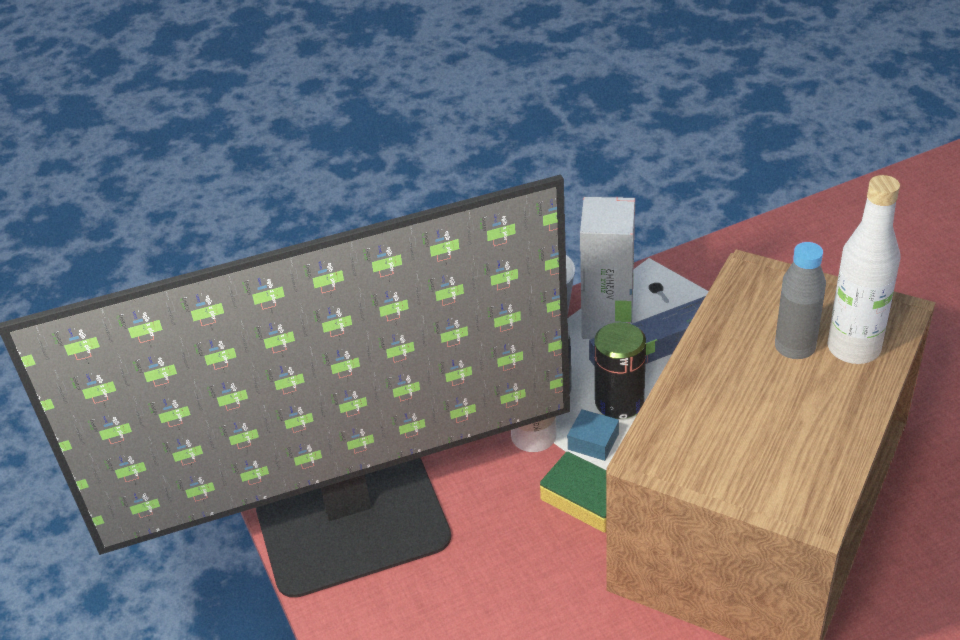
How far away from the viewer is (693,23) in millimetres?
3616

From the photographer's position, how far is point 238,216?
10.167 feet

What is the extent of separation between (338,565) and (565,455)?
1.028 ft

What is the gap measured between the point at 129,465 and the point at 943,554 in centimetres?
94.3

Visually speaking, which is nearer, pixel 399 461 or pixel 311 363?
pixel 311 363

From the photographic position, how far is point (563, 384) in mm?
1544

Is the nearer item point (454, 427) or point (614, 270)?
point (454, 427)

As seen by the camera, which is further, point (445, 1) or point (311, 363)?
point (445, 1)

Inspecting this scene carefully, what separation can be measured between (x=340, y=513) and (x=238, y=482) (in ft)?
0.529

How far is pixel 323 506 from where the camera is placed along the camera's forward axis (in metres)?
1.596

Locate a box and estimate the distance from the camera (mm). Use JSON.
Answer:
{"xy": [606, 262], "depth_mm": 1696}

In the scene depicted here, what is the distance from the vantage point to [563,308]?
1460 millimetres

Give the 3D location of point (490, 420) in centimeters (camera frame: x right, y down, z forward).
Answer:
(1.3, 12.2, 154.2)

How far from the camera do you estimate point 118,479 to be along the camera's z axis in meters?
1.400

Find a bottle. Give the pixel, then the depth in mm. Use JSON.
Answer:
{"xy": [867, 278], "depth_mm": 1350}

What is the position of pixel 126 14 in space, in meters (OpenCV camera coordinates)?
(-1.081, -0.934, 3.877)

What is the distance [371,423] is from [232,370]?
7.73 inches

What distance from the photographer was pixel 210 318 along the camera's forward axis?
1298 millimetres

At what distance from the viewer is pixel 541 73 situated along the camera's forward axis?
3.477m
